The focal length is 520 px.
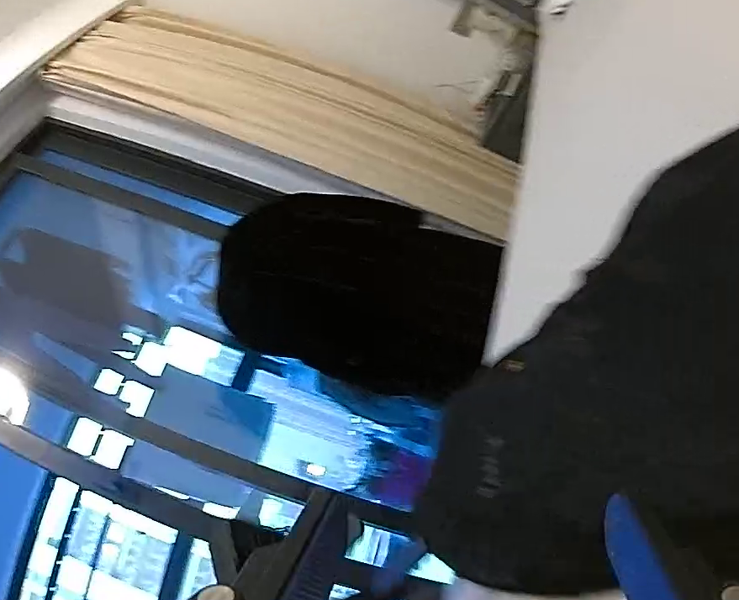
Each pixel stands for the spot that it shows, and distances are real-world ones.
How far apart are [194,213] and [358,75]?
109.9 centimetres

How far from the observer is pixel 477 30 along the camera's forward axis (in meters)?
2.146

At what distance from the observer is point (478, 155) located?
2.257 meters

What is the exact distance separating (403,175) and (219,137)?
793 mm

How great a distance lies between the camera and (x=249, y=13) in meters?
2.291

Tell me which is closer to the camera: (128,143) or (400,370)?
(400,370)

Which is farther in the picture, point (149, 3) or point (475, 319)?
point (149, 3)

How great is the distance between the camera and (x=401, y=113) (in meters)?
2.325

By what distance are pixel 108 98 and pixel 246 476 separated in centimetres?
168.4

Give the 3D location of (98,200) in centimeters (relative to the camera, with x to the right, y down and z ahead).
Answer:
(-116.2, -44.3, 194.6)

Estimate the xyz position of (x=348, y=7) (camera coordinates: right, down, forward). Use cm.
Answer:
(-16.3, -140.5, 219.1)

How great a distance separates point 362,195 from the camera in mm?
2075

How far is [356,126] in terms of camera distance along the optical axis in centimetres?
220.3

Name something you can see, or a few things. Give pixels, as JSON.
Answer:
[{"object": "large window", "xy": [52, 409]}]

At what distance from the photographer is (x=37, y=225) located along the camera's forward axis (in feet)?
6.132

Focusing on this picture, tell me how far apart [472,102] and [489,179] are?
0.515 meters

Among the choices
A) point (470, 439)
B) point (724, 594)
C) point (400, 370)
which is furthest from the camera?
point (400, 370)

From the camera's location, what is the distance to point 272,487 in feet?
4.322
